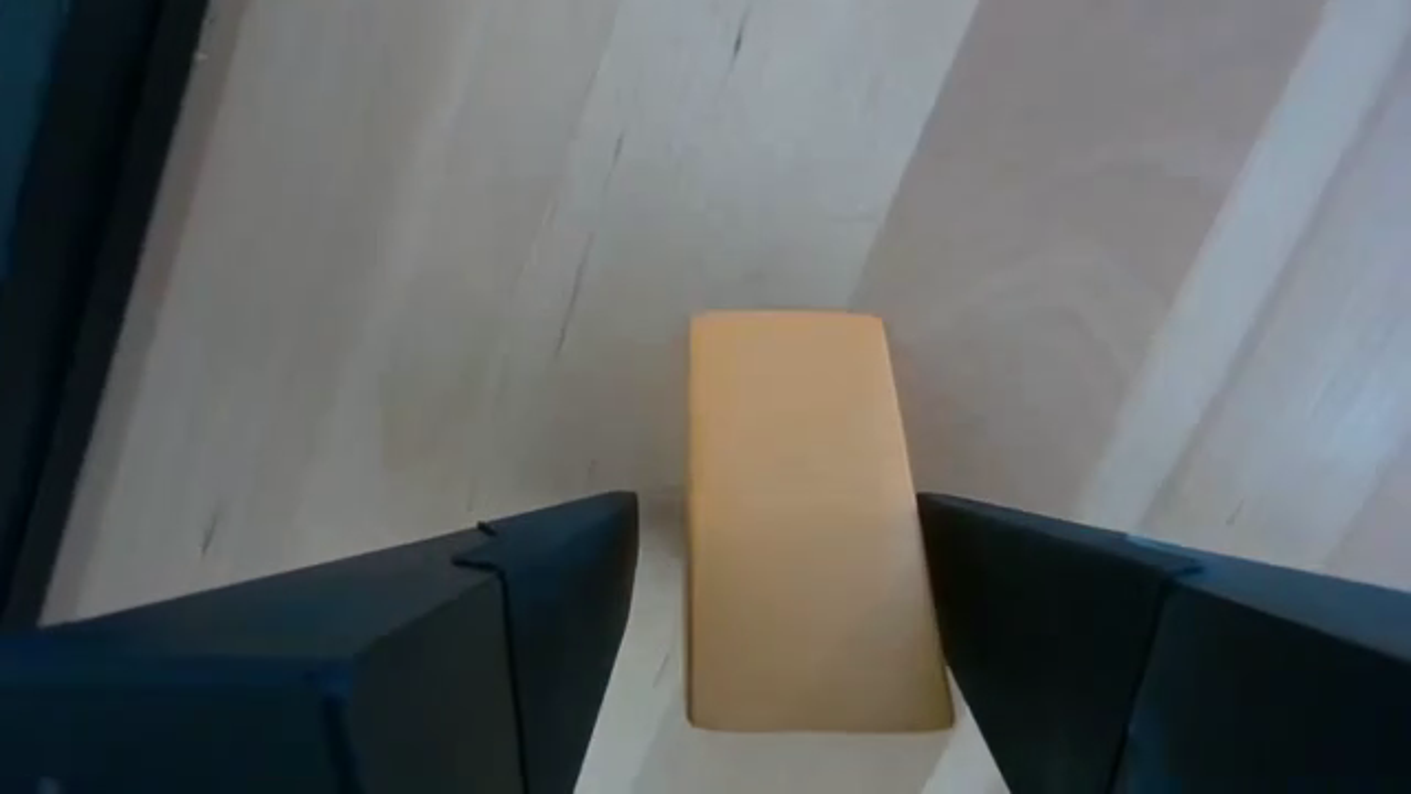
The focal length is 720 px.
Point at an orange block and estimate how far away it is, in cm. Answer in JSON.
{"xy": [810, 620], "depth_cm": 8.6}
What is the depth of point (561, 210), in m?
0.106
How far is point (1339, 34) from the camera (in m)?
0.105
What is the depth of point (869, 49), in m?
0.104
